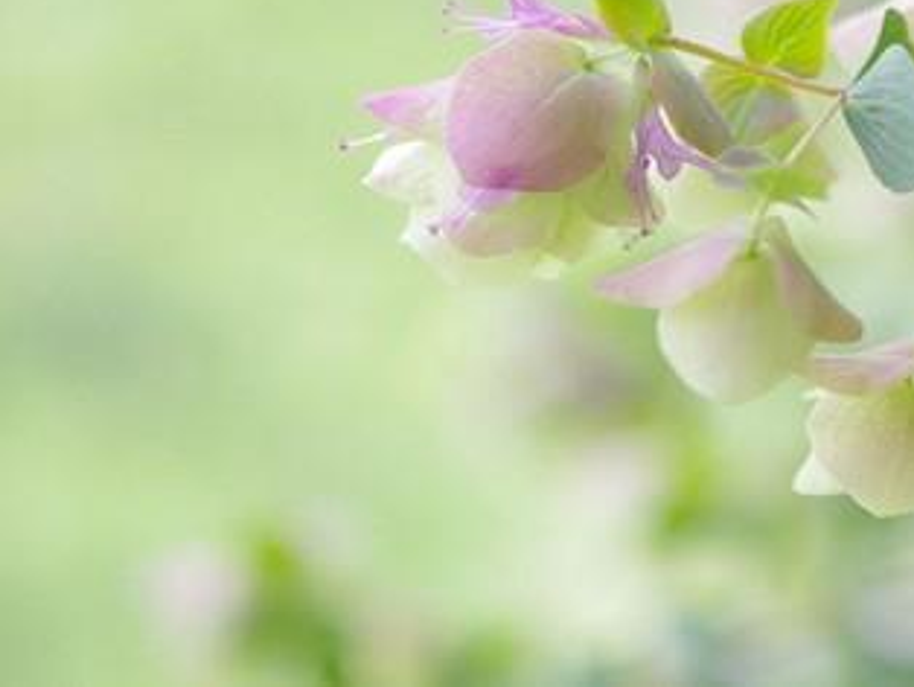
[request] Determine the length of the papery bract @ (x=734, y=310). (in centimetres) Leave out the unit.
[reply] 3.0
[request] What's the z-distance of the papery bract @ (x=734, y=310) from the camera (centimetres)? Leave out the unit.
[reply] 43.3
